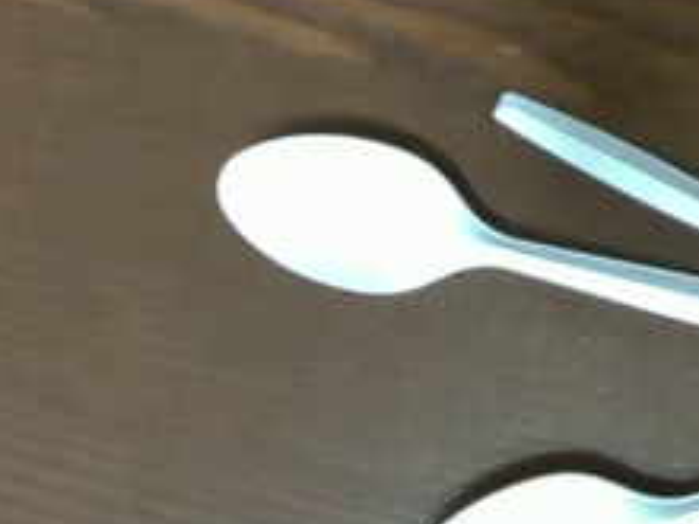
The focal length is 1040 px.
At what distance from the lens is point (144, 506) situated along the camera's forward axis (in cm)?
28.5

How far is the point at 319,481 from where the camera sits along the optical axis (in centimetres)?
27.2

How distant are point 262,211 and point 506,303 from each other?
66 millimetres

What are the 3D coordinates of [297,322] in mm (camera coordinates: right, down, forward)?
(-12, 15, 277)

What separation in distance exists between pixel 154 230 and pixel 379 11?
0.271ft

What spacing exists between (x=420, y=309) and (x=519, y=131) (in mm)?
52

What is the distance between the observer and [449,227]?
0.26m

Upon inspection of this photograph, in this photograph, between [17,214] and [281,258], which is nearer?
[281,258]

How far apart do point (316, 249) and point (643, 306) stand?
84mm

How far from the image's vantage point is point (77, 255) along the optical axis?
297 millimetres

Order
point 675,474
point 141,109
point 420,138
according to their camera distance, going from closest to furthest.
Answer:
point 675,474
point 420,138
point 141,109

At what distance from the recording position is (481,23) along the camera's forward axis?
26.9cm

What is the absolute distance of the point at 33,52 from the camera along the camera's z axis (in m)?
0.31

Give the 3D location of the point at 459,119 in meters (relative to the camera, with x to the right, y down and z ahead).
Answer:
(0.029, -0.037, 0.269)

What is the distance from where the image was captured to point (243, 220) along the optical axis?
0.908ft

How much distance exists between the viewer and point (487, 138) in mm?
266

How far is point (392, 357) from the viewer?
26.9 cm

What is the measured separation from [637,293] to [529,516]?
0.06m

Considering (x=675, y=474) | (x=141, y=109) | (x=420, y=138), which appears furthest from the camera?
(x=141, y=109)

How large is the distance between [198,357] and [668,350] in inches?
4.78

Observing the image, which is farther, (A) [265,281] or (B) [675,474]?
(A) [265,281]

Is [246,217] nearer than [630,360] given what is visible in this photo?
No

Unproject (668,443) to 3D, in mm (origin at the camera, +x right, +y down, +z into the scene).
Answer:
(78, 45, 246)
